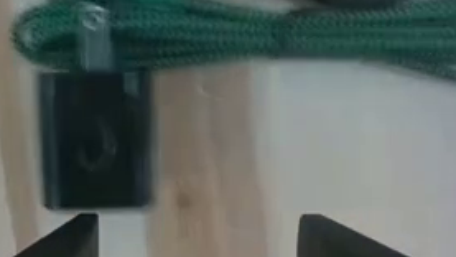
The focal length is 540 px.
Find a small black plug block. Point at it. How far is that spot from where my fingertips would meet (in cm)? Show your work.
Where the fingertips would meet: at (202, 234), depth ≈ 10.9 cm
Small black plug block: at (96, 139), depth ≈ 14.2 cm
Ahead = object depth - fingertip depth = 14.2 - 10.9 = 3.3 cm
Right of the fingertips ≈ -2.5 cm
Down from the fingertips ≈ -1.9 cm
Straight-line distance = √(ahead² + right² + down²) = √(3.3² + (-2.5)² + (-1.9)²) = 4.6 cm
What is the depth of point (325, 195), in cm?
17.4
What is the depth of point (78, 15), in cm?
14.9
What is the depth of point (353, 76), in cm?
16.9
